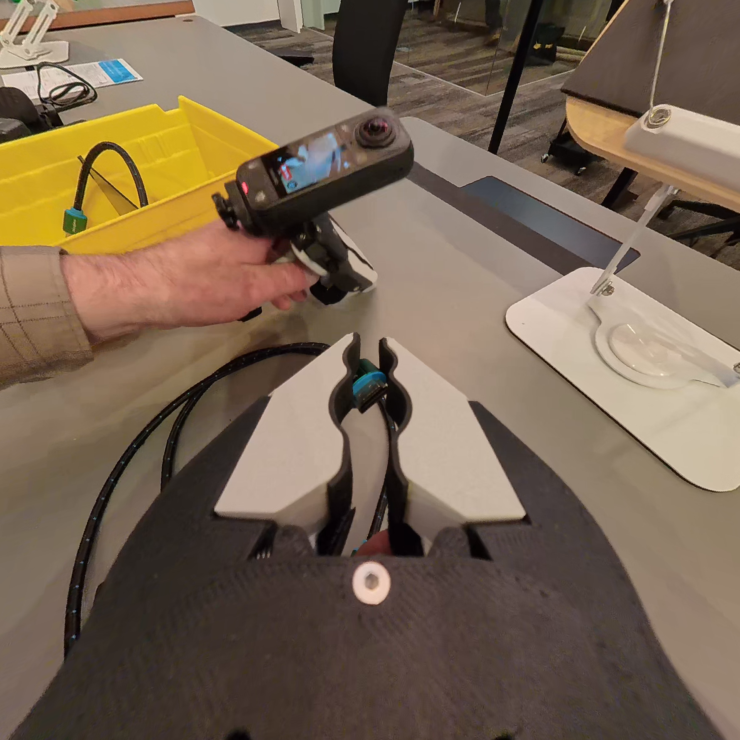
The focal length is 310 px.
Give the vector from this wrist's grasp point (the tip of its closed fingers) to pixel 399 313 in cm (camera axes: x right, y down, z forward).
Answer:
(3.1, -4.7, 18.5)

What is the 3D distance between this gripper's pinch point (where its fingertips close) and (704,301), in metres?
0.433

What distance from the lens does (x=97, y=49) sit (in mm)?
916

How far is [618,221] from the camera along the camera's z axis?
0.440m

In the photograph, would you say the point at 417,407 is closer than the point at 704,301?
Yes

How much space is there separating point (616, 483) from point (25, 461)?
0.462 meters

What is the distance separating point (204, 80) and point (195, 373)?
0.903 meters

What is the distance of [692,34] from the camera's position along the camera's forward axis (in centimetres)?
18.5

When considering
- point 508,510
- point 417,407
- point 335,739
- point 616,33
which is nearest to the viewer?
point 335,739

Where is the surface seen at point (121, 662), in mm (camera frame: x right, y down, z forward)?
(-33, 39, 41)

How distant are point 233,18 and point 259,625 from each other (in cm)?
565.7

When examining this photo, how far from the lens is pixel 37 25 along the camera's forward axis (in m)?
0.819

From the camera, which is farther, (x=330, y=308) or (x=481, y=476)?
(x=330, y=308)

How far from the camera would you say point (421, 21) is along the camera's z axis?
4.116 meters

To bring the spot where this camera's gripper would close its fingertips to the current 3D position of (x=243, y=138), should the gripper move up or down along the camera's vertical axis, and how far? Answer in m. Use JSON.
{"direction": "up", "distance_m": 0.248}

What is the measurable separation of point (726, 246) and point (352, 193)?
7.162 ft

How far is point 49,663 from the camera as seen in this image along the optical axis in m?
0.180

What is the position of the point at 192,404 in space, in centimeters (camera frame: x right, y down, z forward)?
(-15.2, 2.9, 26.7)

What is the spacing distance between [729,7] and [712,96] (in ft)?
0.162

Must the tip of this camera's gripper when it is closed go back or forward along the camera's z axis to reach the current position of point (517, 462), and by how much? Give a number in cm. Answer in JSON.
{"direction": "back", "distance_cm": 7.7}

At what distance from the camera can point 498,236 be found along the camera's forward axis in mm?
417

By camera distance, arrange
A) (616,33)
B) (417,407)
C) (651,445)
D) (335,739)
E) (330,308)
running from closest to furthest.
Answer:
(335,739), (417,407), (616,33), (651,445), (330,308)

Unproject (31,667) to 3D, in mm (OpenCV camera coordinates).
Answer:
(-195, 171, 179)

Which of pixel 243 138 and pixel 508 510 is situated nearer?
pixel 508 510

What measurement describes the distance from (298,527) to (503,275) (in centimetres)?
38.4

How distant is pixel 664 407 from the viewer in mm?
273

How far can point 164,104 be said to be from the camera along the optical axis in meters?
0.684
